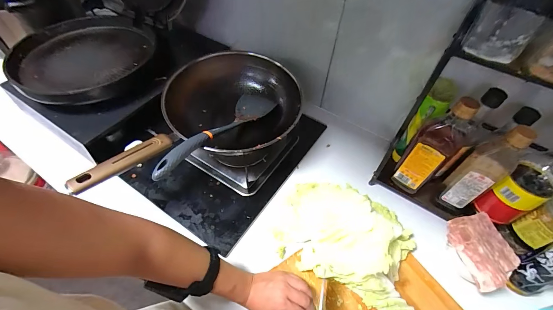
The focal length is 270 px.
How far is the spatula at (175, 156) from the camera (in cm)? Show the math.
Opposite edges: (151, 176), (273, 100)
Real span ≈ 30.1 cm
Apparent span = √((273 - 151)² + (176 - 100)²) = 144 px
Depth = focal length × real span / apparent span = 270 × 30.1 / 144 = 56.4 cm
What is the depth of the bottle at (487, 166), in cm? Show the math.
Opposite edges: (438, 200), (534, 130)
Real span ≈ 22.5 cm
Apparent span = √((534 - 438)² + (200 - 130)²) = 119 px
Depth = focal length × real span / apparent span = 270 × 22.5 / 119 = 51.1 cm
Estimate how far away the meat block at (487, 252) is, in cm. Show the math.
Opposite edges: (454, 218), (504, 286)
Real span ≈ 15.6 cm
Apparent span = √((504 - 454)² + (286 - 218)²) = 84 px
Depth = focal length × real span / apparent span = 270 × 15.6 / 84 = 50.1 cm
